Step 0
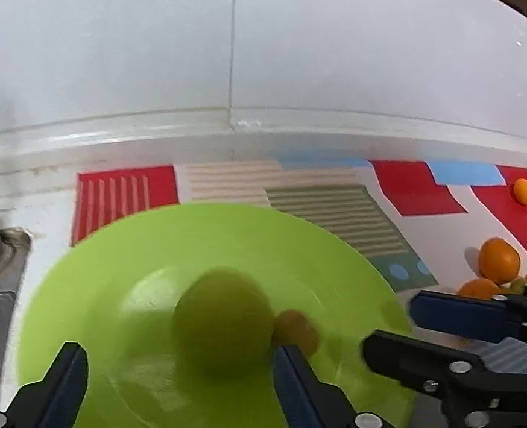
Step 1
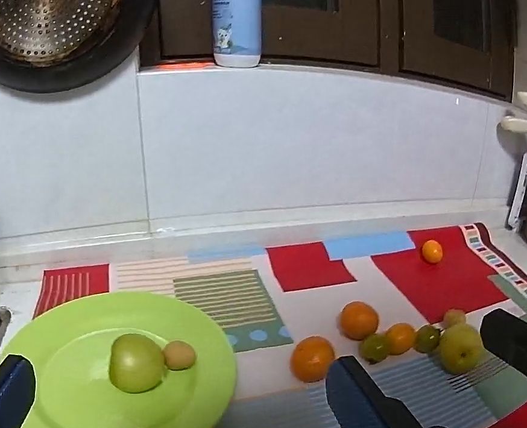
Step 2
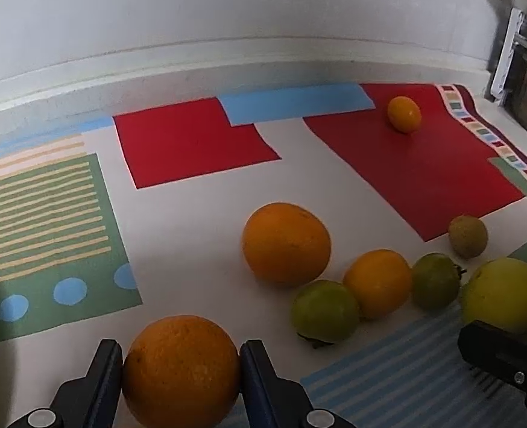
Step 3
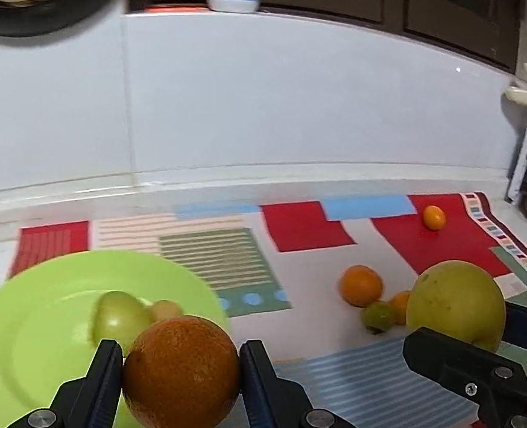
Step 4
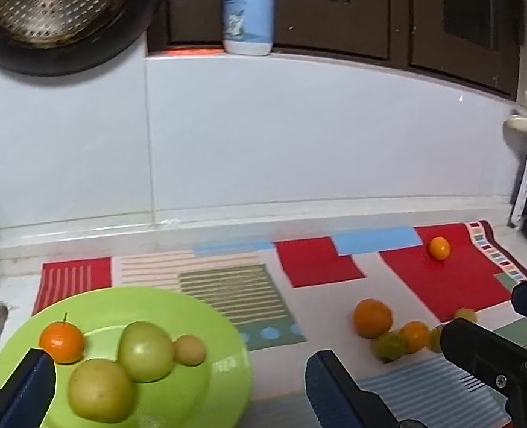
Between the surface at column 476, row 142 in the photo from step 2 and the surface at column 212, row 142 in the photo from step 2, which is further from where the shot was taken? surface at column 476, row 142 in the photo from step 2
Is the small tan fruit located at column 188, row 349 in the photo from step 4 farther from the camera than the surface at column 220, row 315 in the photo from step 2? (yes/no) Yes.
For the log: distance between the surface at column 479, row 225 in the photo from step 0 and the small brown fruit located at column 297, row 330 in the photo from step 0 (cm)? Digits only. 28.8
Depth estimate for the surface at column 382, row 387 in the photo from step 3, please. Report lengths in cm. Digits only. 26.2
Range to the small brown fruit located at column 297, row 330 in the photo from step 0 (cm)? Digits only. 17.9
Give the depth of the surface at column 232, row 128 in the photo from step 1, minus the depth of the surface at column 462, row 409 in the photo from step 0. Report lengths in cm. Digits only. 35.7
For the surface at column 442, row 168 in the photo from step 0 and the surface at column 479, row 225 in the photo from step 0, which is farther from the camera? surface at column 442, row 168 in the photo from step 0
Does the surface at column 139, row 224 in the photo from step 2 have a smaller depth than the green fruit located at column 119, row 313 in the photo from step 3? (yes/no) Yes.
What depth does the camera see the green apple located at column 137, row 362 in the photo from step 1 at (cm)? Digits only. 26.4
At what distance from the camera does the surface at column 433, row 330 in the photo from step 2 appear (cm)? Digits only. 17.0
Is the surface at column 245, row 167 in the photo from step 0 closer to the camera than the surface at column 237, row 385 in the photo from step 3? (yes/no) No.
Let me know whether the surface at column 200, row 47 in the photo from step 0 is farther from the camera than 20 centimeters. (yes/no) Yes.
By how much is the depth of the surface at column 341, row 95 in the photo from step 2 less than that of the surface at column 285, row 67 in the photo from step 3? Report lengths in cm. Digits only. 7.4
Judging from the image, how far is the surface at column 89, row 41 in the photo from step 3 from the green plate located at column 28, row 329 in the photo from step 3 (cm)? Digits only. 29.1
